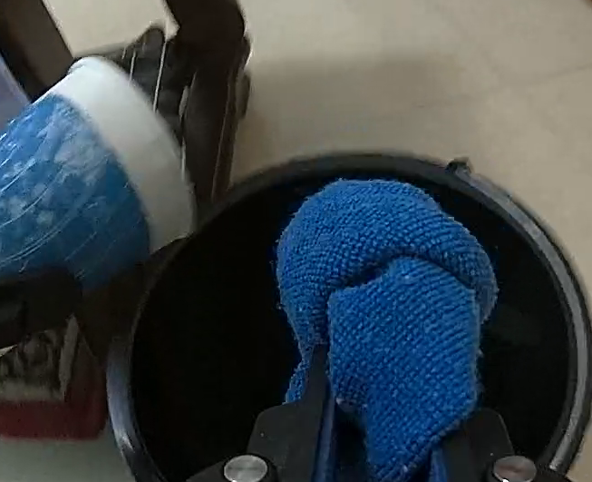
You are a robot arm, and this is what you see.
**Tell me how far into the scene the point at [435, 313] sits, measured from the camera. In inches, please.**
The camera sees the point at [435, 313] at a depth of 3.7 inches.

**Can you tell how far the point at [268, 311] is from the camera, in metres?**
The z-distance from the camera to the point at [268, 311] is 0.390 metres.

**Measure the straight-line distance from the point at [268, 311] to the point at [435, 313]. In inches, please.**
Measured point to point, the point at [268, 311] and the point at [435, 313] are 11.9 inches apart.

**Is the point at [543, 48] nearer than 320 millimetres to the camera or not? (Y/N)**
N.

